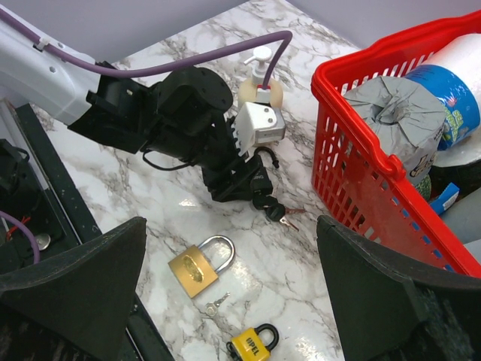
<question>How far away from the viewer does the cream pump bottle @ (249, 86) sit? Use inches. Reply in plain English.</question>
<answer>From the lens, the cream pump bottle @ (249, 86) is about 19.0 in away.</answer>
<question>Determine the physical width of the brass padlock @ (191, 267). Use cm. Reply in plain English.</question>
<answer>The real-world width of the brass padlock @ (191, 267) is close to 6.2 cm.</answer>
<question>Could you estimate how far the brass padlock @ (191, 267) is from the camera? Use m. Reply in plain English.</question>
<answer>From the viewpoint of this photo, the brass padlock @ (191, 267) is 0.448 m away.</answer>
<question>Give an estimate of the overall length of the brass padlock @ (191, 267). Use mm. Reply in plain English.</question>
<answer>At full length, the brass padlock @ (191, 267) measures close to 101 mm.</answer>
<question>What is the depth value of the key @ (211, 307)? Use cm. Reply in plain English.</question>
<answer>From the lens, the key @ (211, 307) is about 43.5 cm away.</answer>
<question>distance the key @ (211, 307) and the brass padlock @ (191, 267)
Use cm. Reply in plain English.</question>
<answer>A straight line from the key @ (211, 307) to the brass padlock @ (191, 267) would be 6.6 cm long.</answer>
